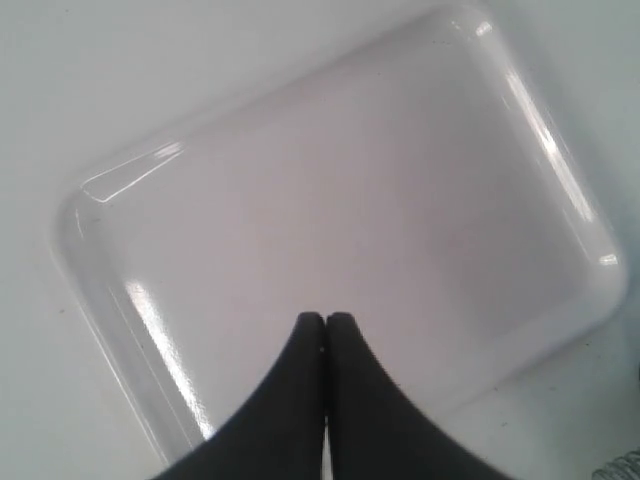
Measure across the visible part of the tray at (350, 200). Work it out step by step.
True span ≈ 27.2 cm
Edges: (111, 358), (571, 156)
Apparent span = sqrt((571 - 111)^2 + (358 - 156)^2) = 502 px
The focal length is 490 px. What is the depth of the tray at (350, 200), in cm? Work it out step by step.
Depth = focal length * true span / apparent span = 490 * 27.2 / 502 = 26.5 cm
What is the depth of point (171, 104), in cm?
26.9
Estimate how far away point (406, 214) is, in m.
0.272
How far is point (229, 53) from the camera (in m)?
0.272
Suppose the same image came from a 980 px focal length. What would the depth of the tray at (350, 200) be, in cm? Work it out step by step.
Depth = focal length * true span / apparent span = 980 * 27.2 / 502 = 53.1 cm
